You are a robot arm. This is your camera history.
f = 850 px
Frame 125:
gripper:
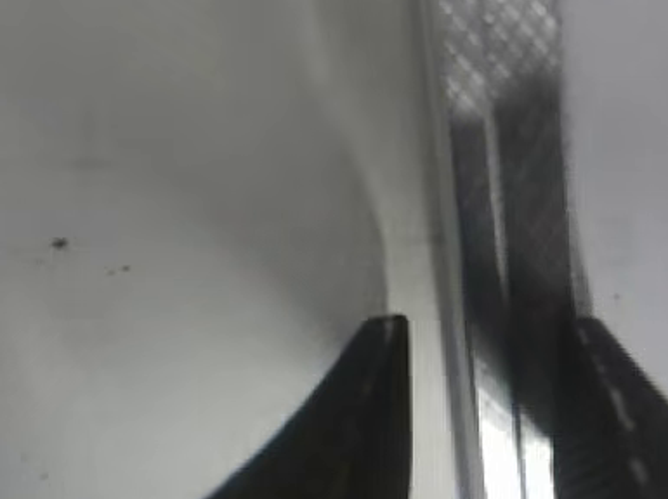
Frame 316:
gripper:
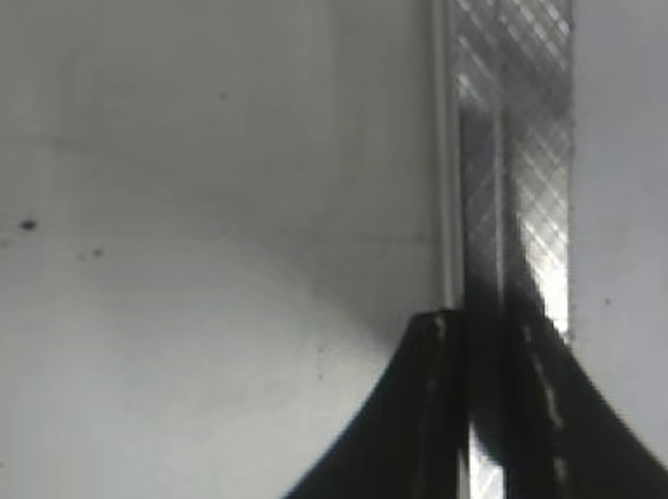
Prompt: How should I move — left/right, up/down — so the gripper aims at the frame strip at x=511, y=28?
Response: 0.2 inches right and 2.1 inches up to line up with the frame strip at x=511, y=28.

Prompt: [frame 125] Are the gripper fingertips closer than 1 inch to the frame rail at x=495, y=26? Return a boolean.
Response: false

